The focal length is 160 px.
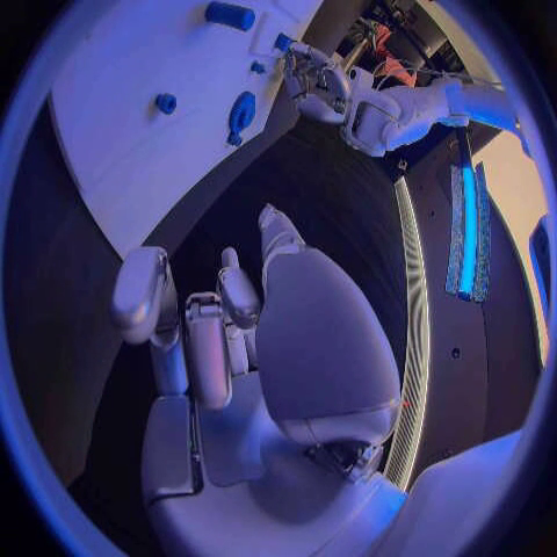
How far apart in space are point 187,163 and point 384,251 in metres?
1.72

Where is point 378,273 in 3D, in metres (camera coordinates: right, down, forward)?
(0.927, -0.027, 1.209)

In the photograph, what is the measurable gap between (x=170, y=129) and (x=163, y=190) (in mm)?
65

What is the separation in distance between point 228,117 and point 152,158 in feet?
0.44

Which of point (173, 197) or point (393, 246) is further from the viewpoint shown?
point (393, 246)

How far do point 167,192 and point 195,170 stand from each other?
56 mm

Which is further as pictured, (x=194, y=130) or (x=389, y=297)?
(x=389, y=297)

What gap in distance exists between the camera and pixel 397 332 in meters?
1.17

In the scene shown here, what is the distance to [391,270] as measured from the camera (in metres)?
1.34

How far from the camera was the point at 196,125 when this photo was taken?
141mm

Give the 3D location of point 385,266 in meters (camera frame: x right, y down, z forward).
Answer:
(1.086, -0.085, 1.299)

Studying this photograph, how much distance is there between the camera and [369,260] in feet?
3.87

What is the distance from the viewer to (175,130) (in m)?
0.12

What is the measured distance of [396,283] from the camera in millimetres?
1336

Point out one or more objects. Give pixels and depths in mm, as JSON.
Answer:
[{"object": "knob", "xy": [240, 114], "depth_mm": 195}]

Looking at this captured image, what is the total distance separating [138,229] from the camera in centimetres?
14.3

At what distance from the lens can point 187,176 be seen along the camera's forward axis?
18.8 cm
